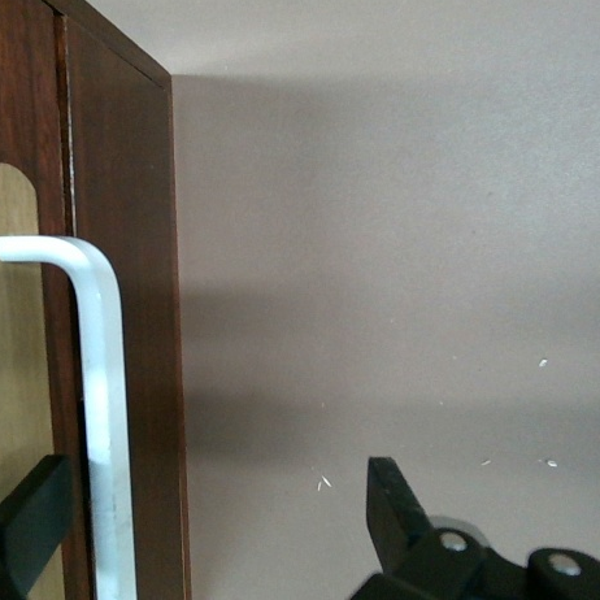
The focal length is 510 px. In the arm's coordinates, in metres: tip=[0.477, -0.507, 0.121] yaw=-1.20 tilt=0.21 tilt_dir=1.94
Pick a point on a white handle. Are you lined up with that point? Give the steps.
White handle: at (92, 275)
Going straight down, the gripper lands at: (279, 381)
Gap right in the picture ≈ -0.026 m
Gap up in the picture ≈ 0.070 m
Picture right, in the arm's axes = (cos(yaw), sin(yaw)) = (cos(-1.20), sin(-1.20)) = (0.362, -0.932)
Picture up, in the arm's axes = (-sin(yaw), cos(yaw)) = (0.932, 0.362)
Move = gap right × picture right + gap up × picture up = -0.026 × (0.362, -0.932) + 0.070 × (0.932, 0.362) = (0.056, 0.050) m
Goal = tip + move = (0.477, -0.507) + (0.056, 0.050) = (0.533, -0.457) m
Length of the move = √(0.056² + 0.050²) = 0.075 m
Lined up (within 0.02 m)? 0.075 ≥ 0.02, so no
